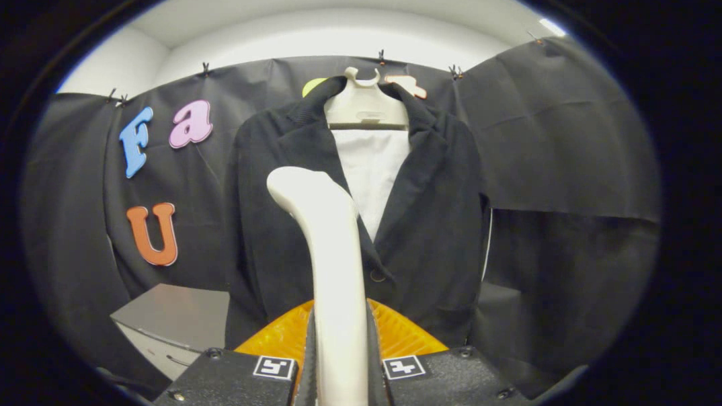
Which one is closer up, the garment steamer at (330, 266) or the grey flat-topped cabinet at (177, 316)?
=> garment steamer
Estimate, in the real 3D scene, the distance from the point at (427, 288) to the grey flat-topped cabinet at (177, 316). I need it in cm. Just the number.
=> 55.9
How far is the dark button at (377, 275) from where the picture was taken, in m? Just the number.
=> 0.257
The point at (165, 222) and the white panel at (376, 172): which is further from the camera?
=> point at (165, 222)
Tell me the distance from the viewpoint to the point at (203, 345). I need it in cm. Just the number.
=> 23.6
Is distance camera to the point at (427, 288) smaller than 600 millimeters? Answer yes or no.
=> Yes.
